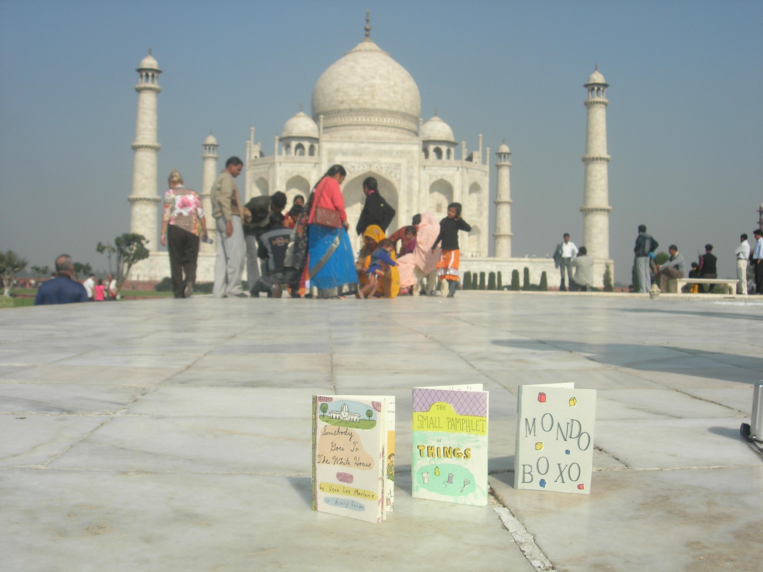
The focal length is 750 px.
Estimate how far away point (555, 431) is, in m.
1.704
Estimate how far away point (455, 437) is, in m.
1.665
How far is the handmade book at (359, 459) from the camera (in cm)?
155.8
